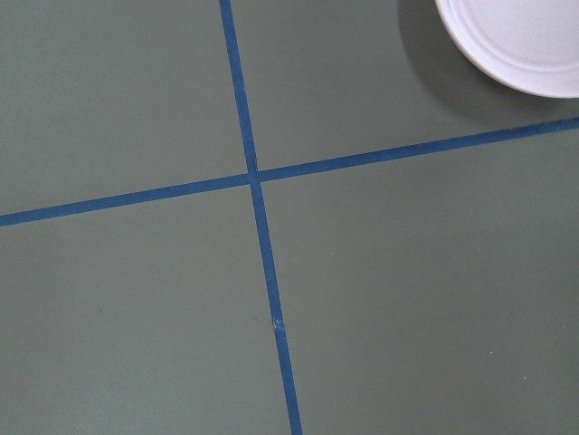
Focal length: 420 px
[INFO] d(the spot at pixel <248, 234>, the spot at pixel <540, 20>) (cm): 32.4
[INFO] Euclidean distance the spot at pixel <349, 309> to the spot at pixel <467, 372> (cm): 12.2
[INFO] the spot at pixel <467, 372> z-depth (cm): 38.5
